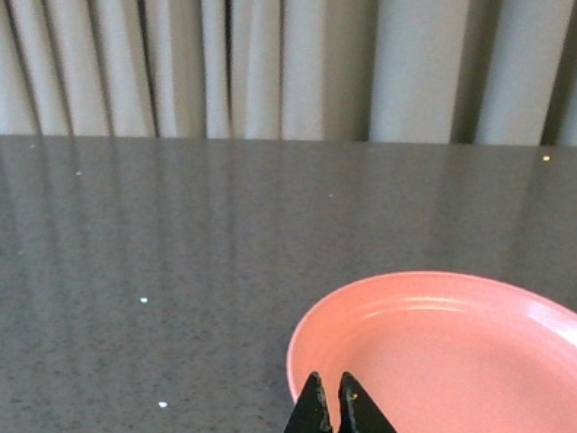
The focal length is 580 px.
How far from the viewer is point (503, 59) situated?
2.237 feet

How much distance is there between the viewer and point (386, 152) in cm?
68.9

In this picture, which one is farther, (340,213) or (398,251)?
(340,213)

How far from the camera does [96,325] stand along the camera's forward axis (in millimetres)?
377

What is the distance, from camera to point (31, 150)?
25.95 inches

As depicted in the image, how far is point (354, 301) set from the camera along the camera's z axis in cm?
37.7

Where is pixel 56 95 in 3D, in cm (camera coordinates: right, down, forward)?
(-27.0, -14.0, 67.5)

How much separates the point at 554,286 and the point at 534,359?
10.7 centimetres

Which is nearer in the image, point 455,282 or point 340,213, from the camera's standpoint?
point 455,282

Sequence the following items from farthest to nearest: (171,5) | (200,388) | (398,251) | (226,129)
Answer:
1. (226,129)
2. (171,5)
3. (398,251)
4. (200,388)

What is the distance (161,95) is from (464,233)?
37.8 cm

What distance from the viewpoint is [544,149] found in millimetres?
714

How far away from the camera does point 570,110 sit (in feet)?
2.351

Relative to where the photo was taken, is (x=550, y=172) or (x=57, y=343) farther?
(x=550, y=172)

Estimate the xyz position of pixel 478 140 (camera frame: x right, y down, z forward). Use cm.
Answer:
(23.7, -9.4, 74.3)

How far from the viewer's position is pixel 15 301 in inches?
15.71

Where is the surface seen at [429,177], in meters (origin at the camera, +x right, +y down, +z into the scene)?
(0.148, -0.041, 0.626)

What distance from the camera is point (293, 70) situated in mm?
670

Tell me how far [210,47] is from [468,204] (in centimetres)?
32.4

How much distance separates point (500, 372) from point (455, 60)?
42.8 centimetres

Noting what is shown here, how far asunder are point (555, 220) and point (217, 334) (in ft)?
1.132

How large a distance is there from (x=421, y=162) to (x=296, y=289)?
0.300 metres

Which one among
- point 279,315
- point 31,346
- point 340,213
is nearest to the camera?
point 31,346
